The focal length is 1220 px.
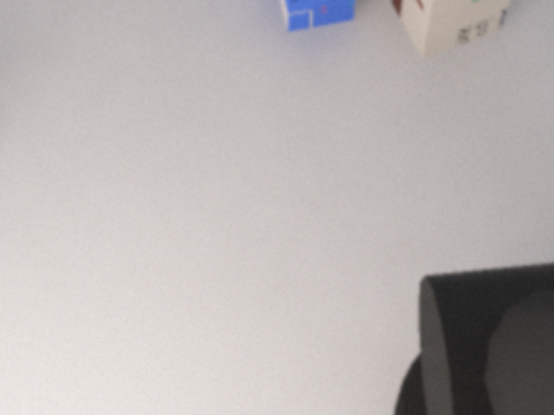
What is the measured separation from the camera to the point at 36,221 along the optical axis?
775mm

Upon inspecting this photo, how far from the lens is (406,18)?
2.667 ft

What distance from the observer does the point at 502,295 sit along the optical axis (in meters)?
0.55

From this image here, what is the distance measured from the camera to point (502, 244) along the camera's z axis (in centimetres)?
76.2

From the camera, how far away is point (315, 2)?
0.80m
